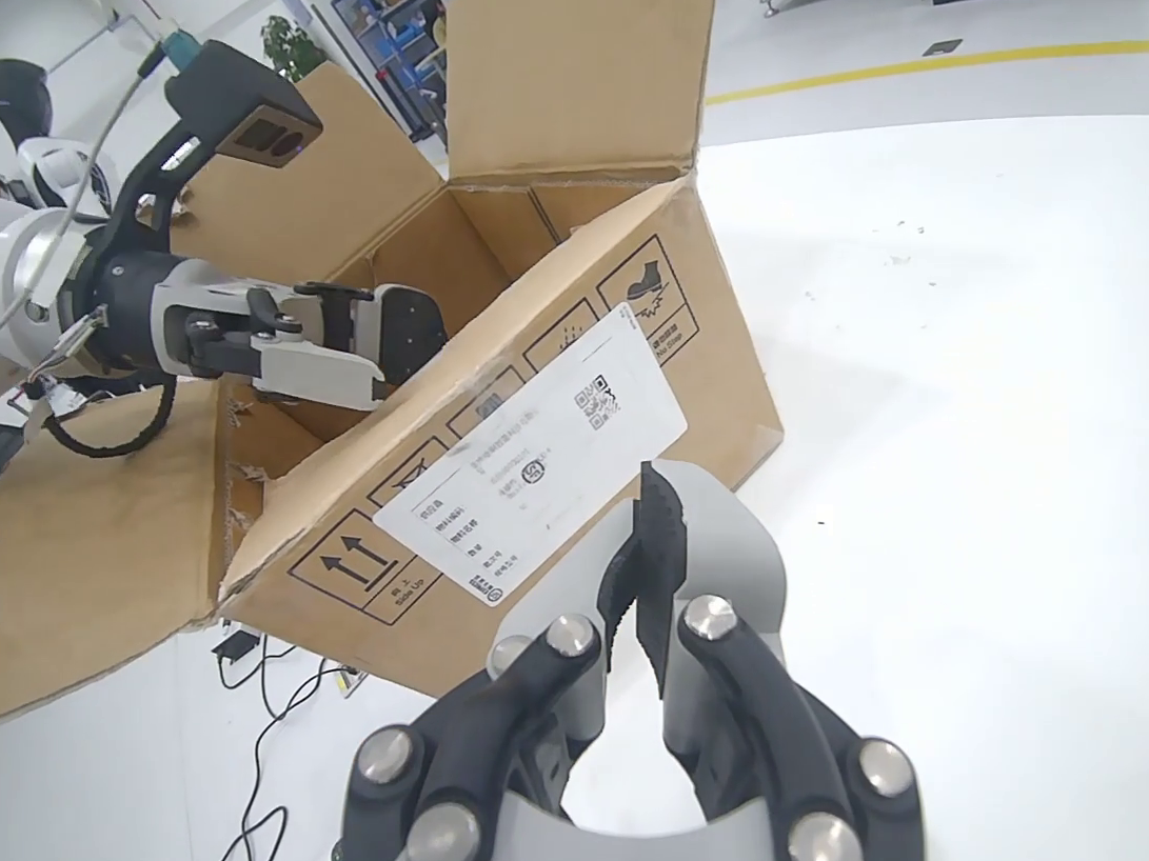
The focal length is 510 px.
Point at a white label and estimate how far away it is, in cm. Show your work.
Position in the image: (512, 492)
Opposite edges: (431, 563), (658, 365)
Span in the image = sqrt((658 - 431)^2 + (563 - 365)^2) = 301 px
True span ≈ 12.4 cm
Depth = focal length * true span / span in the image = 510 * 12.4 / 301 = 21.0 cm
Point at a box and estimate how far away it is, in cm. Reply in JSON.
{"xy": [577, 71], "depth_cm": 23.9}
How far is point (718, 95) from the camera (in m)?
2.47
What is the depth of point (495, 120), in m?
0.30
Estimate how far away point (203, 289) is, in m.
0.21
